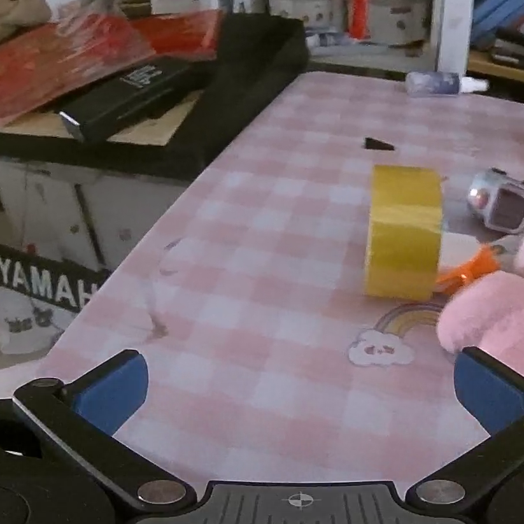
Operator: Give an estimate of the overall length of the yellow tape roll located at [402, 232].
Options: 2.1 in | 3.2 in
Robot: 3.2 in
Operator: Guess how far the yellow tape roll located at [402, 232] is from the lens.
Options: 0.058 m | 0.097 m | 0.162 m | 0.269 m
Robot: 0.269 m
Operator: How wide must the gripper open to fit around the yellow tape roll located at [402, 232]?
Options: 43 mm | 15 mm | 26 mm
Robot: 43 mm
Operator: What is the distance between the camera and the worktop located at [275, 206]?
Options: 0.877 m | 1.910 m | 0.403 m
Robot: 0.403 m
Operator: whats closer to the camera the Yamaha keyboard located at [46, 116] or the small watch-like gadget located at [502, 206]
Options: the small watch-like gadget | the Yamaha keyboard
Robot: the small watch-like gadget
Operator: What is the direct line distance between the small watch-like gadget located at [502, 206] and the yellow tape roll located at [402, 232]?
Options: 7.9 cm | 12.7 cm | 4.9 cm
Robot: 12.7 cm
